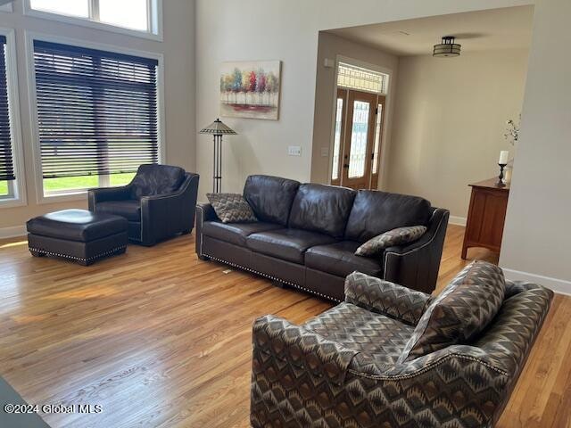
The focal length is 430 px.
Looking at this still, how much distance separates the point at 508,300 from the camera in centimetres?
186

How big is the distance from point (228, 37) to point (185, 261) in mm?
3603

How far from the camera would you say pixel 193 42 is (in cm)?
680

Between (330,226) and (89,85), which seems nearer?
(330,226)

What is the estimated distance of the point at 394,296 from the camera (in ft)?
7.87

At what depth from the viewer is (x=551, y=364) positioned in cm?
288

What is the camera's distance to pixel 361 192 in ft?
13.4

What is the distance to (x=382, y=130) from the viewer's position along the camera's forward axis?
7430 millimetres

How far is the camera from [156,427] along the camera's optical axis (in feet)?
6.93

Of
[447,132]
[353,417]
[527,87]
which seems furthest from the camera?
[447,132]

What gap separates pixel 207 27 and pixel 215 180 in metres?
2.36

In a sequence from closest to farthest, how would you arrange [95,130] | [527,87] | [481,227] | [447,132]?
[527,87], [481,227], [95,130], [447,132]

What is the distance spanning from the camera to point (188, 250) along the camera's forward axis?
5.08 metres

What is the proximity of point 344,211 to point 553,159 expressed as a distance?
197 centimetres

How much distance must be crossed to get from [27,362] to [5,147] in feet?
11.6

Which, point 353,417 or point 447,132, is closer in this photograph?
point 353,417

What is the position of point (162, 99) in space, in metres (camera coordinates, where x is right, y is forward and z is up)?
(-1.88, 6.60, 1.76)

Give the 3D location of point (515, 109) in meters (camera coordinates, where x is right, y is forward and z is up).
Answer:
(3.35, 6.27, 1.53)

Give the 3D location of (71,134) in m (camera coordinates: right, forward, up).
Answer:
(-2.82, 5.67, 1.05)

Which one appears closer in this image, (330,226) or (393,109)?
(330,226)

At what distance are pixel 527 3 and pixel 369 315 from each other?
3457 mm

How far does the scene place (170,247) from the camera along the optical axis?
203 inches

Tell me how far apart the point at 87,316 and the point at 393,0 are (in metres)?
4.38
